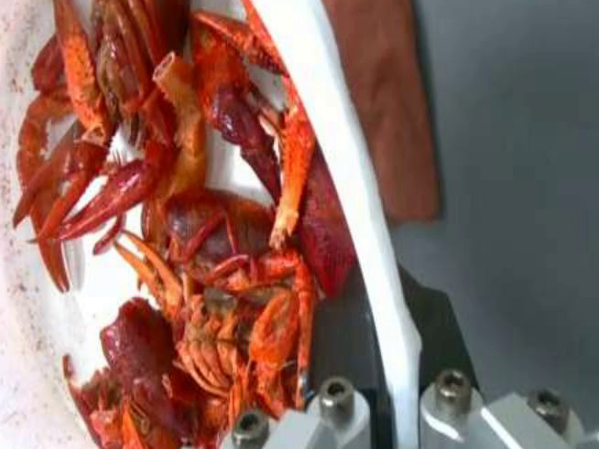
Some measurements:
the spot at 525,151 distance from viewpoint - 0.35m
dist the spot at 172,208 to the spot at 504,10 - 0.28m
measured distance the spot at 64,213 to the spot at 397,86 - 0.28m
